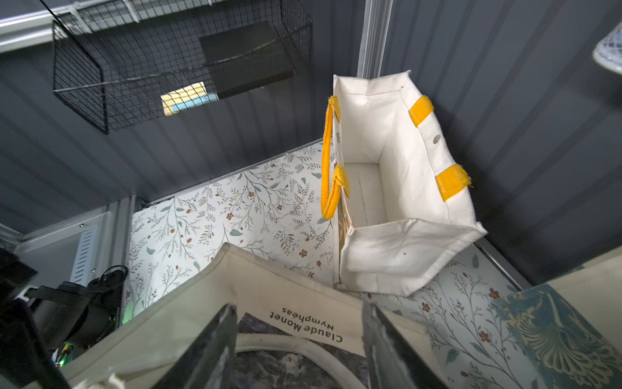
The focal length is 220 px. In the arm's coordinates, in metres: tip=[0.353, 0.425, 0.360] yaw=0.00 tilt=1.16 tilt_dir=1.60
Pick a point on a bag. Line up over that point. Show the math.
Bag: pixel (415, 204)
Going straight down, the gripper lands at: (316, 366)
Error right in the picture ≈ 0.167 m
Error up in the picture ≈ 0.187 m
Picture right, in the arm's axes = (cos(yaw), sin(yaw)) = (cos(0.00), sin(0.00)) = (1.000, 0.000)
Picture up, in the arm's axes = (-sin(yaw), cos(yaw)) = (0.000, 1.000)
Move = error right * picture right + error up * picture up = 0.167 * (1.000, 0.000) + 0.187 * (0.000, 1.000) = (0.167, 0.187) m
Target = tip + move = (0.353, 0.425) + (0.167, 0.187) = (0.520, 0.612) m
Distance to move = sqrt(0.167^2 + 0.187^2) = 0.251 m
Already lined up (within 0.02 m)? 0.251 >= 0.02, so no
